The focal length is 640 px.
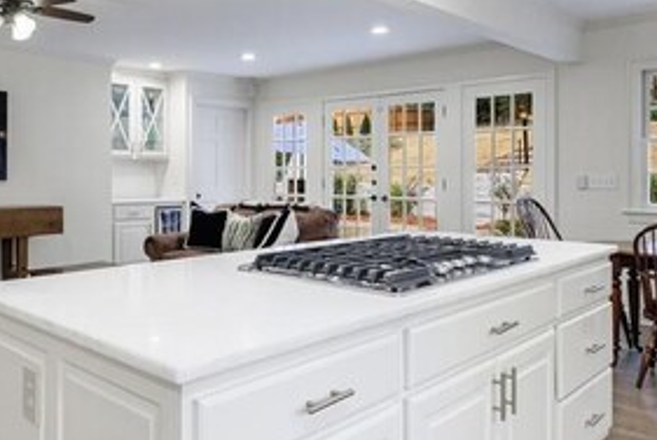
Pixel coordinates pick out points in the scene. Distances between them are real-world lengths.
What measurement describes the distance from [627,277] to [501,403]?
9.07 feet

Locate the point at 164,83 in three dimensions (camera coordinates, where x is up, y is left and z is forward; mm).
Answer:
(1636, 1978, 7336)

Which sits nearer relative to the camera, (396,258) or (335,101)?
(396,258)

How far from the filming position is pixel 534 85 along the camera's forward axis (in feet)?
18.9

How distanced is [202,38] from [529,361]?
4223 mm

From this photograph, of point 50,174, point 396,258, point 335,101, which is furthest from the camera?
point 335,101

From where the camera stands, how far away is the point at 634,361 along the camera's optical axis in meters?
4.33

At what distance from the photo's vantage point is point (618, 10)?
196 inches

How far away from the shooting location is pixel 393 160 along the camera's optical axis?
6.75m

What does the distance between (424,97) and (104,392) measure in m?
5.66

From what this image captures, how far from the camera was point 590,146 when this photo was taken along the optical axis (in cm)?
548

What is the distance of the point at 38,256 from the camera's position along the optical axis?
19.3 feet

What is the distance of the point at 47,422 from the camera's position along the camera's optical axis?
133 cm

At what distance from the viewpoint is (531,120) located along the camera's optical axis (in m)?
5.81

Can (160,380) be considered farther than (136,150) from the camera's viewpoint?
No

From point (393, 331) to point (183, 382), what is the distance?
64cm

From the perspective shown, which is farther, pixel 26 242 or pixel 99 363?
pixel 26 242

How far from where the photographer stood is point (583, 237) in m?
5.63

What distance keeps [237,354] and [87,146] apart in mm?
5614

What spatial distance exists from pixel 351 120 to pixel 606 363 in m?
4.66

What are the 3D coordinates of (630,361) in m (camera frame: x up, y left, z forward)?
(-0.86, -1.84, 4.33)

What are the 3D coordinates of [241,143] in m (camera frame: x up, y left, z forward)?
(0.99, 1.15, 8.04)

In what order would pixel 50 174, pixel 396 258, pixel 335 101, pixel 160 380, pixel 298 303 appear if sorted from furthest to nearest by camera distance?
1. pixel 335 101
2. pixel 50 174
3. pixel 396 258
4. pixel 298 303
5. pixel 160 380
